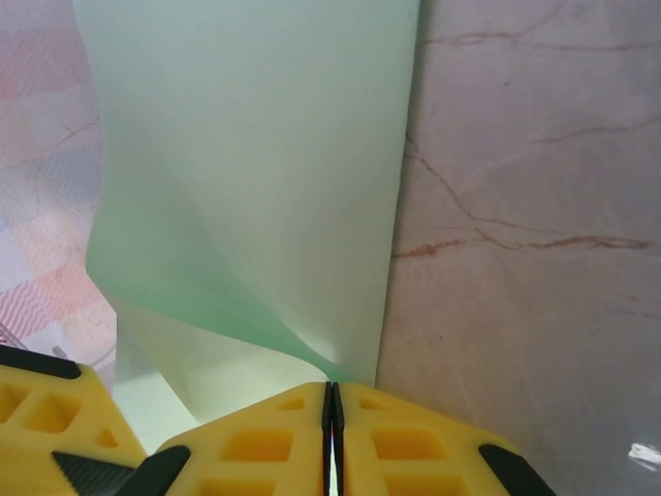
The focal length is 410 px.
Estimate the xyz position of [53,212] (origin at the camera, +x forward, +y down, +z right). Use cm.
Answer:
(18.5, -1.7, -12.5)

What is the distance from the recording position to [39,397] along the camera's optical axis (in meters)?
0.099

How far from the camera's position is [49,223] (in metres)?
0.199

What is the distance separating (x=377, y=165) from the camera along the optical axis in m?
0.065

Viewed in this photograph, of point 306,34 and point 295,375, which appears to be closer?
point 306,34

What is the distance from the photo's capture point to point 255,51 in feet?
0.231

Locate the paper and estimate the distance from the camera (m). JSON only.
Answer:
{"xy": [258, 155], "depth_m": 0.080}

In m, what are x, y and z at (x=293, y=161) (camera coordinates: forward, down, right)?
(0.075, -0.016, -0.006)

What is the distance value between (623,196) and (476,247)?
0.064 feet

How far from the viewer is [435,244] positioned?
0.214ft

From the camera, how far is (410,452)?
0.071 m

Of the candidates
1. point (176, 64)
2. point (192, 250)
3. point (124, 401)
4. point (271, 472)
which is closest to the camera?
point (271, 472)

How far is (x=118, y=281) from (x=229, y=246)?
0.066 m

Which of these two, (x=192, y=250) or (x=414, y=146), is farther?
(x=192, y=250)

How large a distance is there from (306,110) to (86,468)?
0.091 m

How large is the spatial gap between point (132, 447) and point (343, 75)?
0.093 meters

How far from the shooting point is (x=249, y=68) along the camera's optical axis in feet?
0.239

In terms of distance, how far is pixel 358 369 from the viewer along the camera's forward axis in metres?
0.090
